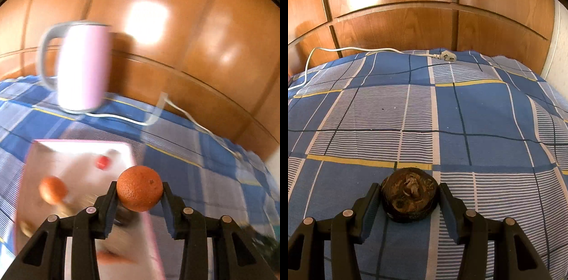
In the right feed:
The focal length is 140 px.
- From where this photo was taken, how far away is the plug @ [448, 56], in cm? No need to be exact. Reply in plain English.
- In camera coordinates, the plug @ [448, 56] has a depth of 28 centimeters.
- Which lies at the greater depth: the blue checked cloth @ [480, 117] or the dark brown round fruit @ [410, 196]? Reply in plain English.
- Comparing the dark brown round fruit @ [410, 196] and the blue checked cloth @ [480, 117], the more distant object is the blue checked cloth.
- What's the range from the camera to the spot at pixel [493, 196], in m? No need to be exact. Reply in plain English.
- The spot at pixel [493, 196] appears at a camera distance of 0.12 meters.
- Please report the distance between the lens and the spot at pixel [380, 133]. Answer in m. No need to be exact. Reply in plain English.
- Relative to the camera, the spot at pixel [380, 133] sits at a depth of 0.16 meters.
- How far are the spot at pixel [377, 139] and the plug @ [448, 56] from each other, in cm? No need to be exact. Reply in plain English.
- The spot at pixel [377, 139] and the plug @ [448, 56] sit about 25 centimeters from each other.
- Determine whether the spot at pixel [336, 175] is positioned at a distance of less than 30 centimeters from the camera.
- yes
